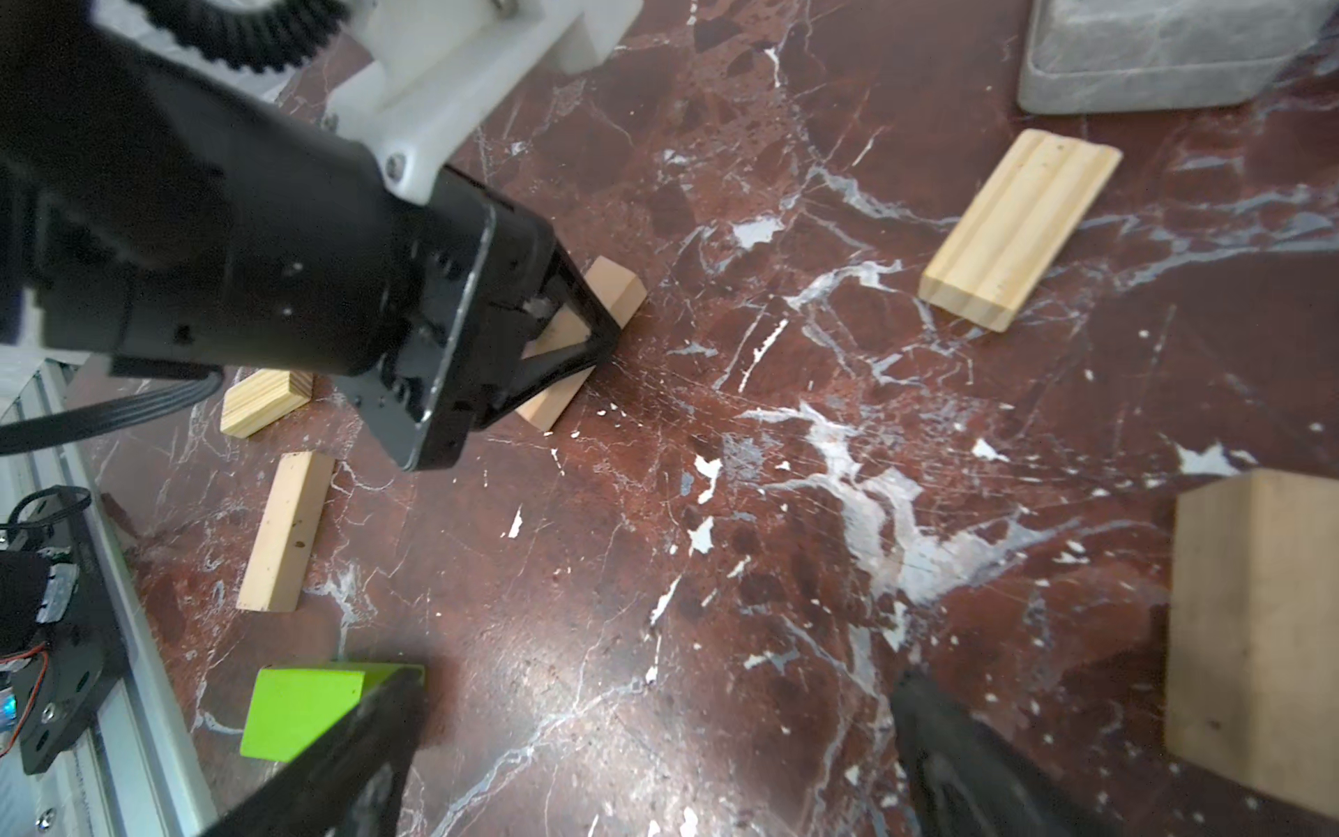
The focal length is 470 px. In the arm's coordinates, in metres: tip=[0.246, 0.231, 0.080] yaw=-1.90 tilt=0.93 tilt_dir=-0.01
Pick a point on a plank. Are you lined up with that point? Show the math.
Plank: pixel (621, 291)
Spot straight below the gripper: (731, 668)
Error right in the picture ~ -0.034 m
Error up in the picture ~ 0.137 m
Picture right, in the arm's axes = (cos(yaw), sin(yaw)) = (cos(-1.90), sin(-1.90)) = (-0.323, -0.946)
Picture up, in the arm's axes = (-sin(yaw), cos(yaw)) = (0.946, -0.323)
Move = error right * picture right + error up * picture up = -0.034 * (-0.323, -0.946) + 0.137 * (0.946, -0.323) = (0.141, -0.012) m
Target = tip + move = (0.246, 0.231) + (0.141, -0.012) = (0.387, 0.219) m
Distance to move = sqrt(0.141**2 + (-0.012)**2) = 0.142 m
Lined up (within 0.02 m)? 0.142 >= 0.02, so no
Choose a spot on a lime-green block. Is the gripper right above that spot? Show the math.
Lime-green block: pixel (300, 699)
Spot straight below the gripper: (731, 668)
Error right in the picture ~ -0.162 m
Error up in the picture ~ -0.011 m
Picture right, in the arm's axes = (cos(yaw), sin(yaw)) = (cos(-1.90), sin(-1.90)) = (-0.323, -0.946)
Picture up, in the arm's axes = (-sin(yaw), cos(yaw)) = (0.946, -0.323)
Move = error right * picture right + error up * picture up = -0.162 * (-0.323, -0.946) + (-0.011) * (0.946, -0.323) = (0.042, 0.157) m
Target = tip + move = (0.246, 0.231) + (0.042, 0.157) = (0.288, 0.388) m
Distance to move = sqrt(0.042**2 + 0.157**2) = 0.163 m
Lined up (within 0.02 m)? 0.163 >= 0.02, so no
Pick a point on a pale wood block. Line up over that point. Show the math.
Pale wood block: pixel (276, 568)
Spot straight below the gripper: (731, 668)
Error right in the picture ~ -0.221 m
Error up in the picture ~ 0.039 m
Picture right, in the arm's axes = (cos(yaw), sin(yaw)) = (cos(-1.90), sin(-1.90)) = (-0.323, -0.946)
Picture up, in the arm's axes = (-sin(yaw), cos(yaw)) = (0.946, -0.323)
Move = error right * picture right + error up * picture up = -0.221 * (-0.323, -0.946) + 0.039 * (0.946, -0.323) = (0.108, 0.196) m
Target = tip + move = (0.246, 0.231) + (0.108, 0.196) = (0.354, 0.427) m
Distance to move = sqrt(0.108**2 + 0.196**2) = 0.224 m
Lined up before the move (within 0.02 m)? 0.224 >= 0.02, so no
